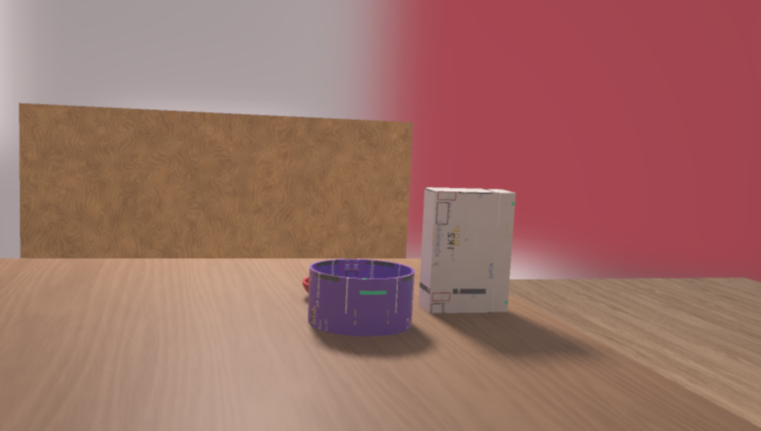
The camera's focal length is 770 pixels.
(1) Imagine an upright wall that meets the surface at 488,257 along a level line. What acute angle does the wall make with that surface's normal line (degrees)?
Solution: 90°
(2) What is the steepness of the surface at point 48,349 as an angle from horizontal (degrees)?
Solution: 0°
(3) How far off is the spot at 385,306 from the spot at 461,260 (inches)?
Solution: 6 in
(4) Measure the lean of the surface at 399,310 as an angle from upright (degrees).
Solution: 0°
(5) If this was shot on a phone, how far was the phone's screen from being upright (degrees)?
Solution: 7°
